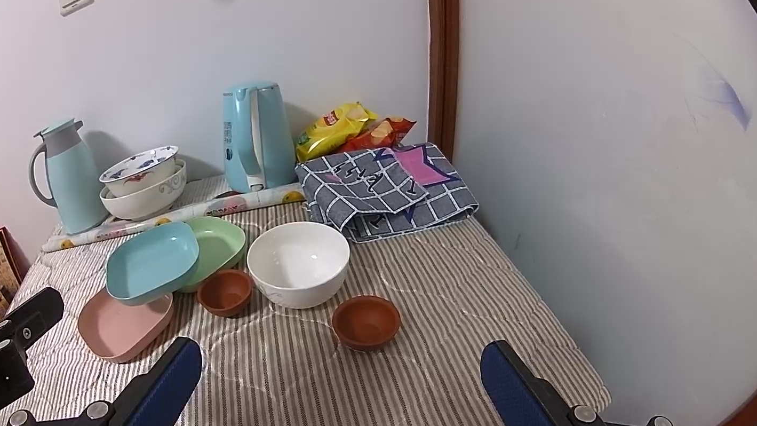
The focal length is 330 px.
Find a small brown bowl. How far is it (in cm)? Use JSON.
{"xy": [366, 322], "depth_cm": 36.5}
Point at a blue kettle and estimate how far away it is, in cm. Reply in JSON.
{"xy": [256, 132], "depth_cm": 53.1}
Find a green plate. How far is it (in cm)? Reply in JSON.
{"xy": [221, 238], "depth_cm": 50.8}
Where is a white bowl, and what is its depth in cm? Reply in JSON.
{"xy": [297, 262], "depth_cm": 43.2}
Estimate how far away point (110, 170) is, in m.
0.568
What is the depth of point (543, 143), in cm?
45.9
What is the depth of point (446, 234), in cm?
50.5
